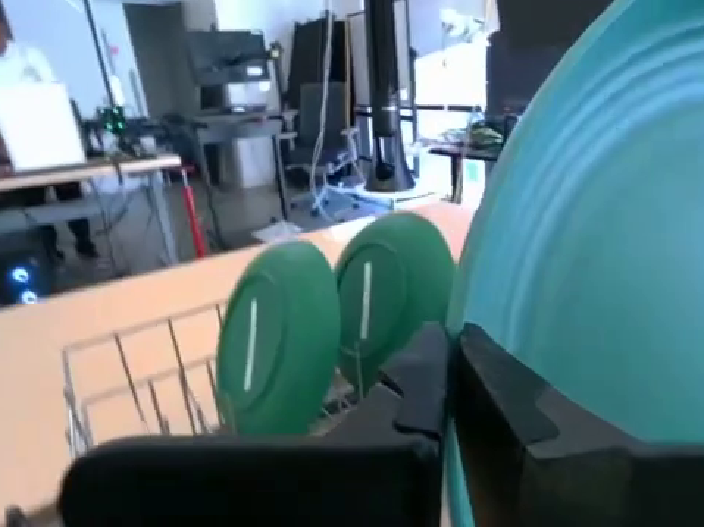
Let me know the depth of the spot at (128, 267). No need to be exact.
11 feet
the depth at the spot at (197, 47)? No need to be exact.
10 feet
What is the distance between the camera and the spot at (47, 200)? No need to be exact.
10 feet
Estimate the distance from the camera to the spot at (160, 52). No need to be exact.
11 feet
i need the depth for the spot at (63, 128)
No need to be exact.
9 feet
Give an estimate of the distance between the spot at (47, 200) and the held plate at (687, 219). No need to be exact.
11 feet
